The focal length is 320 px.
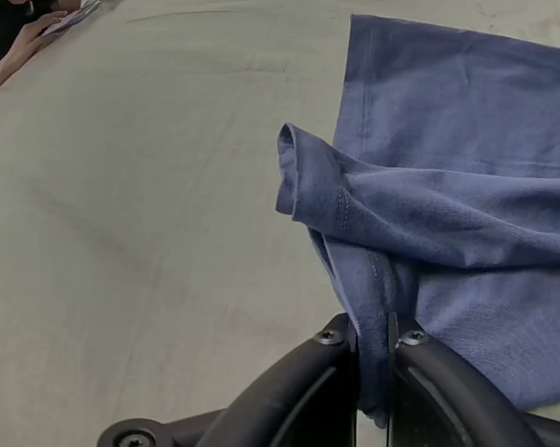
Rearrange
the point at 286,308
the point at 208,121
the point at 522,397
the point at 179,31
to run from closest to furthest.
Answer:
1. the point at 522,397
2. the point at 286,308
3. the point at 208,121
4. the point at 179,31

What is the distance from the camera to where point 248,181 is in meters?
0.20

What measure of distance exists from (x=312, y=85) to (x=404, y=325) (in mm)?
191

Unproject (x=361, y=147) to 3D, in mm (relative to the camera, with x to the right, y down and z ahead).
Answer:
(48, -45, 184)

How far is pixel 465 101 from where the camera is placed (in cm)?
18.4

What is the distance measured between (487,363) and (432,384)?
0.228 feet

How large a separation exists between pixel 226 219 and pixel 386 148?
0.339 ft

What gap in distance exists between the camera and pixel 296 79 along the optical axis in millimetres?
233

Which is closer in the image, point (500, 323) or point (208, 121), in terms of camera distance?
point (500, 323)

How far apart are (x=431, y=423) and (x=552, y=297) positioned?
0.10 m

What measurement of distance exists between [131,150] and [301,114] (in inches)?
5.30

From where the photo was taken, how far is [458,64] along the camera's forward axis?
201mm

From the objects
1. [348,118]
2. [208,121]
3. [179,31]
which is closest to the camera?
[348,118]

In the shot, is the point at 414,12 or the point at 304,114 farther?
the point at 414,12

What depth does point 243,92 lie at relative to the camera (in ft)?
0.78

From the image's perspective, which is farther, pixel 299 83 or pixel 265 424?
pixel 299 83

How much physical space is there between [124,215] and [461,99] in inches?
9.63

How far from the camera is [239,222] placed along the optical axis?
0.604 feet

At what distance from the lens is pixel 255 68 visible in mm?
250

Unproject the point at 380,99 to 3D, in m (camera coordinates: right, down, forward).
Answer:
(0.067, -0.085, 0.201)

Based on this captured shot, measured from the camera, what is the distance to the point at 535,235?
0.12 m

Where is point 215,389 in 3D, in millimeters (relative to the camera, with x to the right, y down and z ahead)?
(-35, 80, 145)

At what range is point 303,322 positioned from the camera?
0.15 meters
